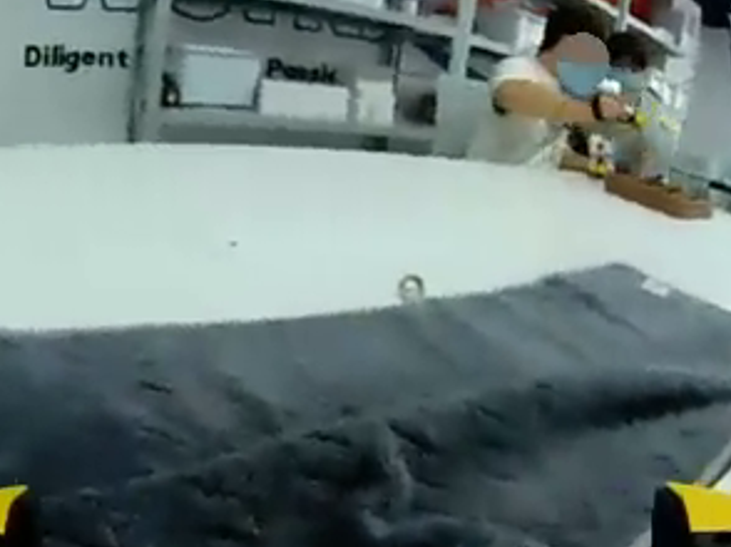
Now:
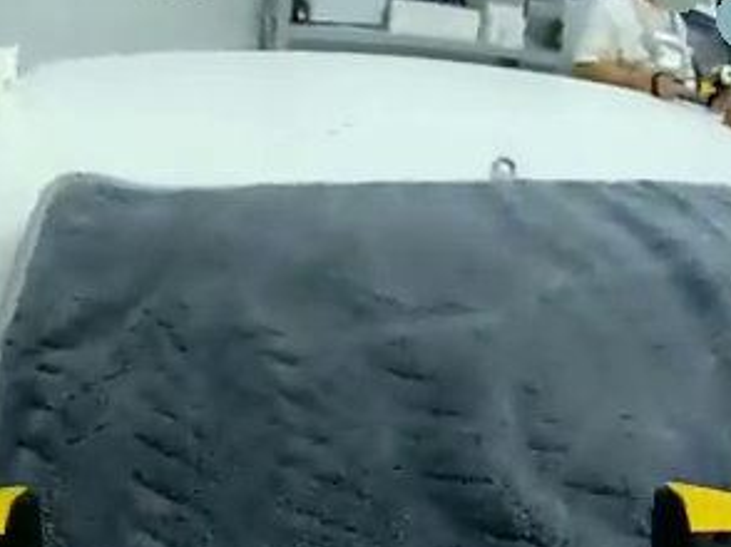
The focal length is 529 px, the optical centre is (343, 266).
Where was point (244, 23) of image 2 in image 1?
[115, 106]
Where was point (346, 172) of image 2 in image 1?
[247, 306]
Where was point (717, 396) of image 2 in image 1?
hidden
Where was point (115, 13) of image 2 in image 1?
out of view
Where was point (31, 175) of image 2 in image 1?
out of view
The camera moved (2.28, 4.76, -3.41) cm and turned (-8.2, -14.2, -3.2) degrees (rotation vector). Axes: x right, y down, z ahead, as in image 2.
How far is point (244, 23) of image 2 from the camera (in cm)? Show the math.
Match in image 1: (115, 106)
Lens distortion: too large to triangulate
Estimated depth ~ 247.0 cm
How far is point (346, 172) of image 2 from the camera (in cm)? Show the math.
Match in image 1: (247, 306)
Lens distortion: small
With the camera's turn undone = (247, 306) rotated by (8.2, 14.2, 3.2) degrees = (379, 228)
Shift in y = 228 - 172 = 56 px
Pixels from centre = 228 - 266 = -38 px
Depth = (focal length * move down - pixels from centre * move ahead) / shift = (529 * 4.76 - (-38) * (-3.41)) / 56 = (2518.04 - 129.58) / 56 = 2388.46 / 56 = 42.7 cm
